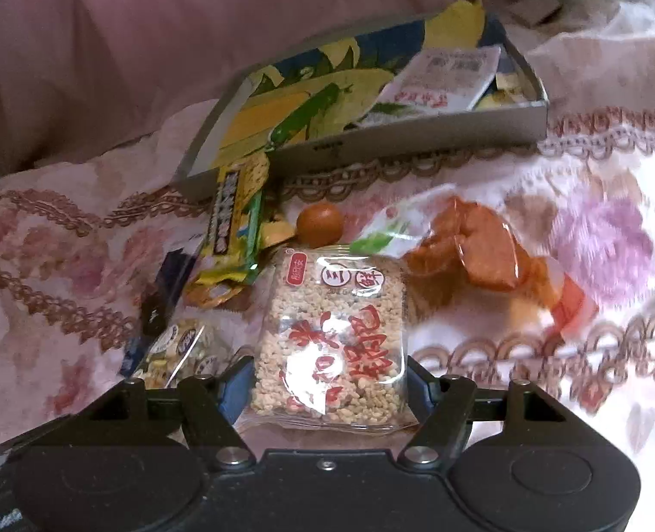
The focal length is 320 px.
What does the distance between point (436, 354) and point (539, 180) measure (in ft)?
0.429

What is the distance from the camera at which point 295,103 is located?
0.341 meters

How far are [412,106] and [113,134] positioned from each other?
2.472 feet

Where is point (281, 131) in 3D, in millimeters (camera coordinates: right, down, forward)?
(-38, -112, 251)

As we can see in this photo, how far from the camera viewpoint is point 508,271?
0.439ft

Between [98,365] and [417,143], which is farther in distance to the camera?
[98,365]

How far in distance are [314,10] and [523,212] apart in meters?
0.450

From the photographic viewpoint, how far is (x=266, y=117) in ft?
1.153

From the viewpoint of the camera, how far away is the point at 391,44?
13.09 inches

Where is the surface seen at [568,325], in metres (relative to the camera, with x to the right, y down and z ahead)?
(0.119, 0.027, 0.125)

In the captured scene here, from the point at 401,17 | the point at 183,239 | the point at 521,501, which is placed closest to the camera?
the point at 521,501

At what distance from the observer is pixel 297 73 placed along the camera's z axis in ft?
1.277

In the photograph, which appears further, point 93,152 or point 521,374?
point 93,152

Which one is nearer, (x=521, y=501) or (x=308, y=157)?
(x=521, y=501)

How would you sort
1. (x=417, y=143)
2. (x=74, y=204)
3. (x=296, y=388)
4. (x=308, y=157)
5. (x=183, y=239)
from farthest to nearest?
(x=74, y=204)
(x=183, y=239)
(x=308, y=157)
(x=417, y=143)
(x=296, y=388)

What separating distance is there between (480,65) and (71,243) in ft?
1.926

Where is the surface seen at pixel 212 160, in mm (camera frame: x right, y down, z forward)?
(-133, -124, 347)

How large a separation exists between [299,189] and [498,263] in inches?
6.83

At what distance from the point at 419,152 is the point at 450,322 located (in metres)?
0.130

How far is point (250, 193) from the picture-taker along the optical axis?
230mm

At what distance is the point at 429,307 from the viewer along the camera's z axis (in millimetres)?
172

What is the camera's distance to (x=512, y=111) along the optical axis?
0.558 ft

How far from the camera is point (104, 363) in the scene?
0.813 ft
